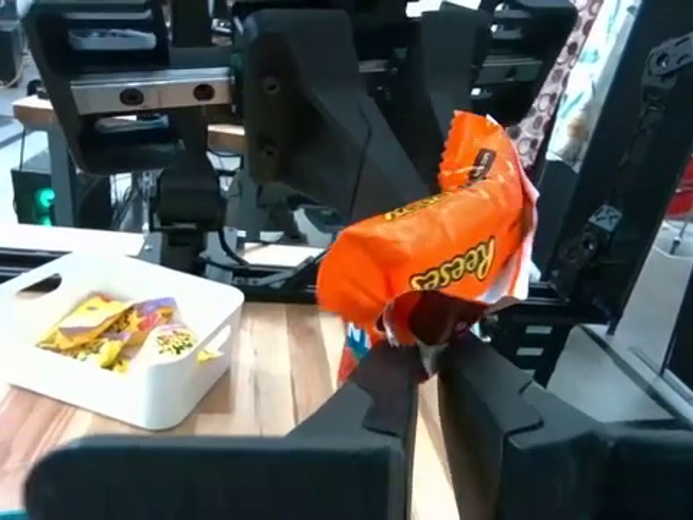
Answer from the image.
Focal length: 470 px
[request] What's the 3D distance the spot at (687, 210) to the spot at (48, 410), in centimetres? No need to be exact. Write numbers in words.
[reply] four hundred fifty-nine centimetres
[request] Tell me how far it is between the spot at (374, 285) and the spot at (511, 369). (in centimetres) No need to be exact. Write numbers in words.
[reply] three centimetres
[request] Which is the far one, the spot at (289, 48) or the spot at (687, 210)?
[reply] the spot at (687, 210)
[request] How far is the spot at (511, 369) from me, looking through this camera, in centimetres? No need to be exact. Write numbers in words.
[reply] eight centimetres
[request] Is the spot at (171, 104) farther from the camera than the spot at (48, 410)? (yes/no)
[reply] no
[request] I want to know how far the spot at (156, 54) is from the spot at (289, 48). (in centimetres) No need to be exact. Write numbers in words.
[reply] five centimetres
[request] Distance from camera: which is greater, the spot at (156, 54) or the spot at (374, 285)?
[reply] the spot at (156, 54)
